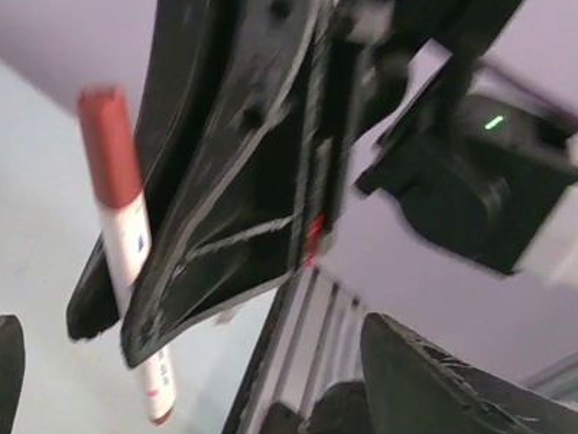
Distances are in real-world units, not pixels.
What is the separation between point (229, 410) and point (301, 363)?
4.23 inches

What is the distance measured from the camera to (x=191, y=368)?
20.47 inches

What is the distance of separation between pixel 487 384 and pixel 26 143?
0.545m

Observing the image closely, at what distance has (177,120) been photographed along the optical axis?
0.194 m

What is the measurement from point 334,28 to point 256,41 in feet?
0.089

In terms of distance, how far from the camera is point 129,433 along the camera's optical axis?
1.444 feet

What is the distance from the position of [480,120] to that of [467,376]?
7.85 inches

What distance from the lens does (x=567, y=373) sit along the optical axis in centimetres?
71.4

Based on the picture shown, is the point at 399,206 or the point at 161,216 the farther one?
the point at 399,206

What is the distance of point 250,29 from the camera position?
0.190 metres

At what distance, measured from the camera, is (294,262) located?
226mm

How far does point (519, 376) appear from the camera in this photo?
2.457 feet

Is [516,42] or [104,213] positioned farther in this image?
[516,42]

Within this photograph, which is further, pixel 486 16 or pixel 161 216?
pixel 486 16

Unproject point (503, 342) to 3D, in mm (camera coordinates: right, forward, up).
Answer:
(238, 731, -143)

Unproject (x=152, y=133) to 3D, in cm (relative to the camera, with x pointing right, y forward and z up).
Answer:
(-4.4, 19.5, 2.6)

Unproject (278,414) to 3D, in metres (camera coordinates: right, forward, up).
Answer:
(-0.011, 0.532, -0.171)

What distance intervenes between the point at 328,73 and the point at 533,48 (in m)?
0.423

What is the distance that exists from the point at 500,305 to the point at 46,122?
0.520 m

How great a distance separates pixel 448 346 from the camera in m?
0.751

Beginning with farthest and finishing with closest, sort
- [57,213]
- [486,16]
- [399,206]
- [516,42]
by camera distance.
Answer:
[516,42] > [57,213] > [399,206] > [486,16]

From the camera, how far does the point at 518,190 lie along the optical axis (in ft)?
0.899

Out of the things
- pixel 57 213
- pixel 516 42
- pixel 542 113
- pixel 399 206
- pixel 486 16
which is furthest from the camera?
pixel 516 42
